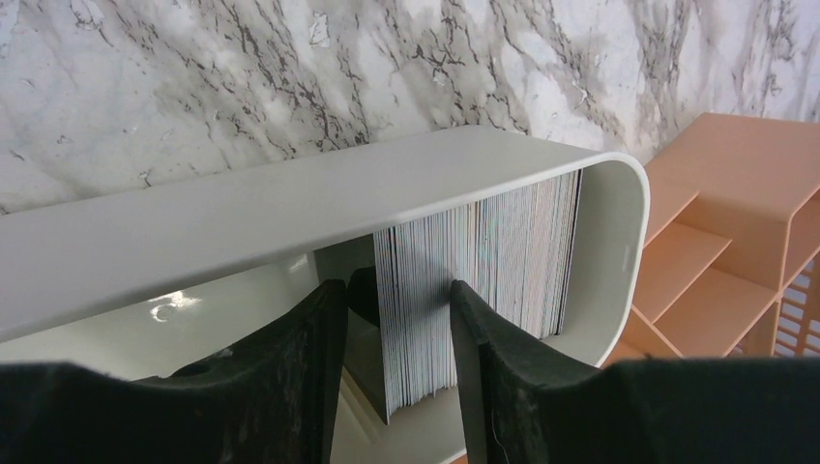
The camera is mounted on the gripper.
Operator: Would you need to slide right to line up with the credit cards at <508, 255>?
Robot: yes
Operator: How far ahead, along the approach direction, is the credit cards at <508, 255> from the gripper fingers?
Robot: 1.4 cm
